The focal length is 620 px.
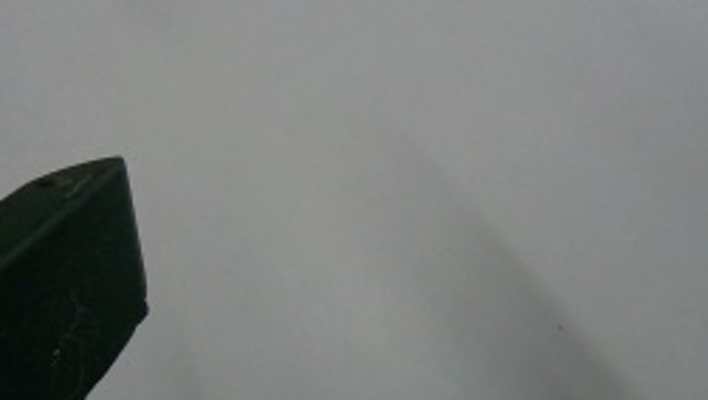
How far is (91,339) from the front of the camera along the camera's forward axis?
3.09 inches

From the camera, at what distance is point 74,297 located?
0.076 meters

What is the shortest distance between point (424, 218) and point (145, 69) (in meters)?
0.119

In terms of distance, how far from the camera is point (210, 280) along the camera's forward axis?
18.1cm

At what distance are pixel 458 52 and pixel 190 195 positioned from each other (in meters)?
0.098

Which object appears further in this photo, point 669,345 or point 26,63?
point 26,63

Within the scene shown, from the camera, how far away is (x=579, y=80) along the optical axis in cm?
18.5

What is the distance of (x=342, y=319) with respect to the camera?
167mm

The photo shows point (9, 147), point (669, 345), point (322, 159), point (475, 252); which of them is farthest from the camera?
point (9, 147)

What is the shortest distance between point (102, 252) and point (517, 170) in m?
0.125

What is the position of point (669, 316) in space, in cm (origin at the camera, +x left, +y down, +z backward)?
(-8.0, 3.0, -14.9)

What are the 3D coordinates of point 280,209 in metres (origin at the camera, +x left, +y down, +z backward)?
(0.022, 0.003, -0.187)

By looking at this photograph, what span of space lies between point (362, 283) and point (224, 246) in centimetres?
4.4

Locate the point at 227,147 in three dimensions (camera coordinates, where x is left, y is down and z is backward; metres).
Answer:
(0.040, -0.017, -0.201)

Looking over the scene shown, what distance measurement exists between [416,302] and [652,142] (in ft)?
0.272

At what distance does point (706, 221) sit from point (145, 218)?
0.163m

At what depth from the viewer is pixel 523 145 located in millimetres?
179

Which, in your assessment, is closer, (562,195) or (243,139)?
(562,195)

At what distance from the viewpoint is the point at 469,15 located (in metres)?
0.206

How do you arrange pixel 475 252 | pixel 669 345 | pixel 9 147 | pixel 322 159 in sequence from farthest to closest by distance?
1. pixel 9 147
2. pixel 322 159
3. pixel 475 252
4. pixel 669 345

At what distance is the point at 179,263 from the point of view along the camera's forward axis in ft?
0.609

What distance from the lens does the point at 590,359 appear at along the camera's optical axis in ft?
0.488
